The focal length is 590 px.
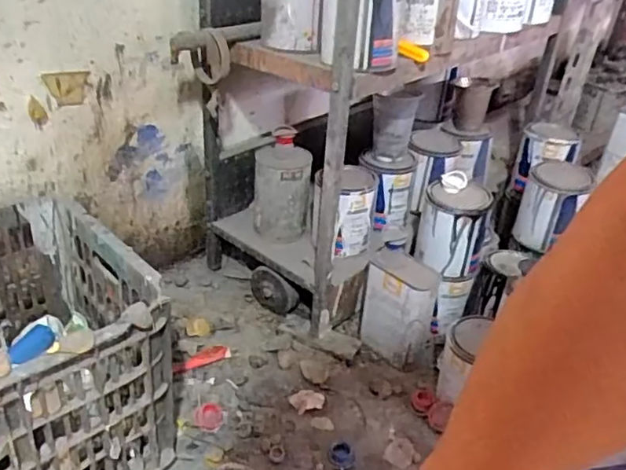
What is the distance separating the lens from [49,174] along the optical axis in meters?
0.893

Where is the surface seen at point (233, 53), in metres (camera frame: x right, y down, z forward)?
(-0.126, -0.288, 0.926)

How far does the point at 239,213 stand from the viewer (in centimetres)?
113.9

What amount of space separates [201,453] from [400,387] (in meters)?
0.336

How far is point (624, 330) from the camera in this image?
10.21 inches

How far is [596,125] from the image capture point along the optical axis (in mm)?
1698

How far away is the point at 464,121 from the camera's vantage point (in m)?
1.305

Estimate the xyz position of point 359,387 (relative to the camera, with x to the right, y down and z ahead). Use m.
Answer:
(0.074, 0.245, 0.950)

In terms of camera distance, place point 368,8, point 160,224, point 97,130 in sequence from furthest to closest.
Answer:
point 160,224 > point 97,130 > point 368,8

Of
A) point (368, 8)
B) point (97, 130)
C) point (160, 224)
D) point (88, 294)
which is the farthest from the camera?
point (160, 224)

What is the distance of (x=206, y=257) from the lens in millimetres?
1203

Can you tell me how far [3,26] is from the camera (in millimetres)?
742

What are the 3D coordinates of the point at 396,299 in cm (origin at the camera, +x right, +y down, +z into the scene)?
(13.0, 10.2, 93.3)

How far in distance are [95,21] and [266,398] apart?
621 millimetres

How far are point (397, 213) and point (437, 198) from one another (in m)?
0.169

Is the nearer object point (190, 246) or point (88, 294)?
point (88, 294)

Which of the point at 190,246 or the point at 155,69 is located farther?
the point at 190,246

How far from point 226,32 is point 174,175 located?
30.9 cm

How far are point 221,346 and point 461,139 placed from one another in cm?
64.0

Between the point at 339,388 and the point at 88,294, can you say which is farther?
the point at 339,388

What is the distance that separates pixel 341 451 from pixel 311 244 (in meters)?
0.372

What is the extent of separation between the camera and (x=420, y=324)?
0.937 m

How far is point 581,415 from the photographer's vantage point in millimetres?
280
